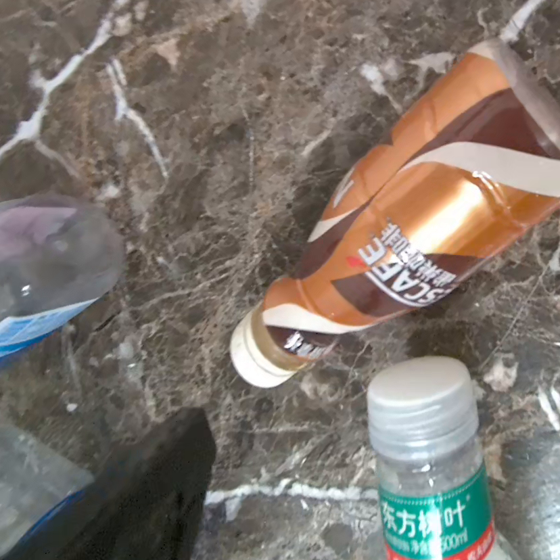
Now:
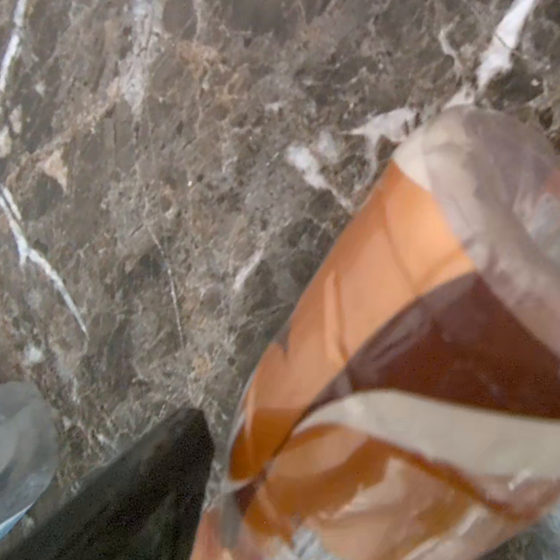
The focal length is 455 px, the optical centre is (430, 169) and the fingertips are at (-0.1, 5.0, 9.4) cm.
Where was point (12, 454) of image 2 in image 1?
[96, 249]
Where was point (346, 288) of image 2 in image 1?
[438, 101]
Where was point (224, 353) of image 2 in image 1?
[284, 199]
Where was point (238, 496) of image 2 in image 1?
[329, 235]
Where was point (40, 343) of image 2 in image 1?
[120, 183]
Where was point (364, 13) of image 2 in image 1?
out of view
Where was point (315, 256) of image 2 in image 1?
[369, 138]
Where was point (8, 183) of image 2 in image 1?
[120, 56]
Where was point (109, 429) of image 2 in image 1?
[170, 252]
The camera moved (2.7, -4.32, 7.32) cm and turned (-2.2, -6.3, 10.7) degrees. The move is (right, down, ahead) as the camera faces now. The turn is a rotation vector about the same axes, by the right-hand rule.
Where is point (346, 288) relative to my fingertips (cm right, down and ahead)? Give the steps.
Same point in image 1: (438, 101)
Lens distortion: small
Corrected for the turn = (438, 101) rotated by (2.2, 6.3, -10.7) degrees = (474, 78)
Shift in y = 78 - 288 = -210 px
Pixels from centre = 78 - 169 = -91 px
Depth = (focal length · move down - pixels from centre · move ahead) / shift = (455 · (-4.32) - (-91) · 7.32) / (-210) = (-1965.6 - (-666.12)) / (-210) = -1299.48 / (-210) = 6.2 cm
Right of the camera = (x - centre x) · depth / focal length = (346 - 430) · 6.2 / 455 = -1.1 cm
Down from the camera = (y - centre y) · depth / focal length = (288 - 169) · 6.2 / 455 = 1.6 cm
From the fingertips = (right, down, depth) - fingertips = (-1.1, 1.6, 6.2) - (-0.1, 5.0, 9.4) = (-1.0, -3.4, -3.2) cm
If I closed now, would that point be between the fingertips? no
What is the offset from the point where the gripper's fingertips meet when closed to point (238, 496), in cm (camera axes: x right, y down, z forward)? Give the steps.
Same point in image 1: (329, 235)
Lens distortion: small
Corrected for the turn = (329, 235) rotated by (2.2, 6.3, -10.7) degrees = (393, 229)
Shift in y = 229 - 496 = -267 px
Pixels from centre = 229 - 169 = 60 px
Depth = (focal length · move down - pixels from centre · move ahead) / shift = (455 · (-4.32) - 60 · 7.32) / (-267) = (-1965.6 - 439.2) / (-267) = -2404.8 / (-267) = 9.0 cm
Right of the camera ≈ -3.8 cm
Down from the camera ≈ 6.1 cm
From the fingertips = (right, down, depth) - fingertips = (-3.8, 6.1, 9.0) - (-0.1, 5.0, 9.4) = (-3.7, 1.1, -0.4) cm
If I closed now, would that point be between the fingertips? maybe
